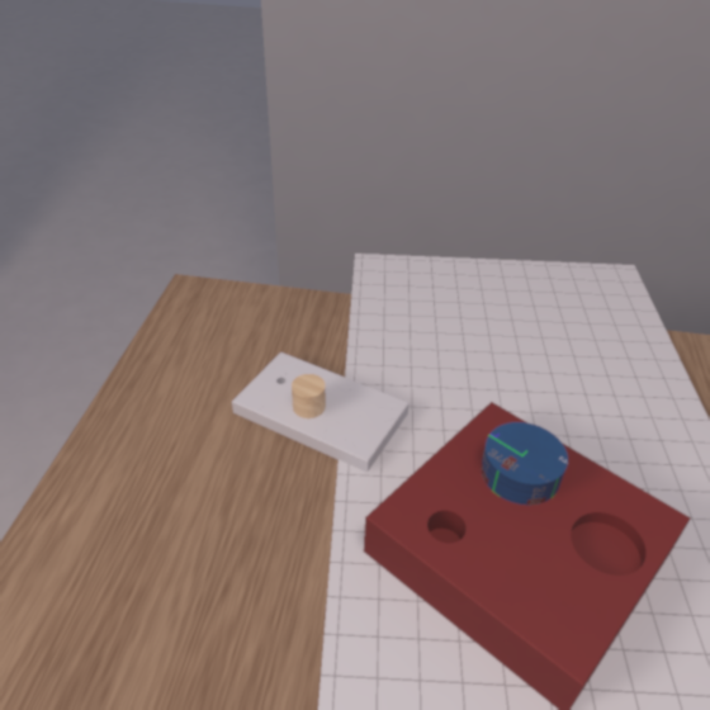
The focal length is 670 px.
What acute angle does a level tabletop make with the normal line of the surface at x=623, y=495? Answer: around 90 deg
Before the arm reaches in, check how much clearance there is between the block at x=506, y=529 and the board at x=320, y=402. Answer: around 3.1 cm
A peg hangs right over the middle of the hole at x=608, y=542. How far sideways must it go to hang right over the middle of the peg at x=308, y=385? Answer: around 17.1 cm
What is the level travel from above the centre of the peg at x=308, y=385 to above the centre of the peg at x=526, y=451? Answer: around 12.3 cm
